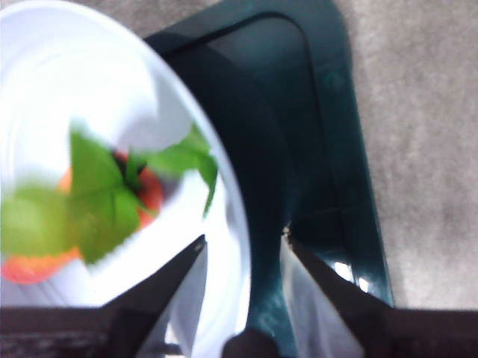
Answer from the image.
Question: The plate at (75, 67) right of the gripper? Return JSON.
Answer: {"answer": false}

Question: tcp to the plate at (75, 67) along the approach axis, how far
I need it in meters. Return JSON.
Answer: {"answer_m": 0.062}

